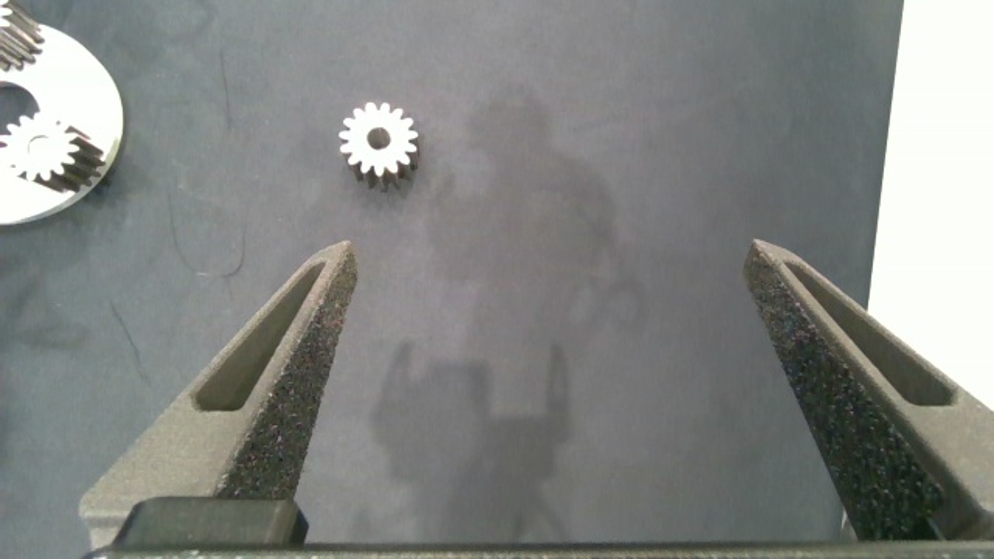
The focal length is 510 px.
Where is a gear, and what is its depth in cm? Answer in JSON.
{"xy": [381, 149], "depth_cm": 34.5}
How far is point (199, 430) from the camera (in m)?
0.07
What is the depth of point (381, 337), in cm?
34.3
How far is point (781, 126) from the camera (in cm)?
40.3
